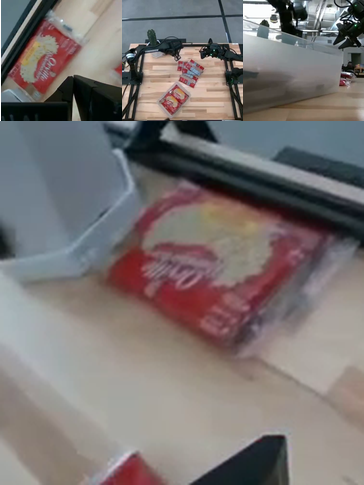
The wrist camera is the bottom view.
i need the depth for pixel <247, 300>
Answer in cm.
38.1 cm or so.
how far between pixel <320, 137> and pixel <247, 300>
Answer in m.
Around 1.790 m.
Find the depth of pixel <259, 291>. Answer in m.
I'd estimate 0.382 m.
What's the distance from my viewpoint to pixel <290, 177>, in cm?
The depth is 44.5 cm.
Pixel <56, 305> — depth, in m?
Close to 0.501 m.
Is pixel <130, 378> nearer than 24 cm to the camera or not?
no
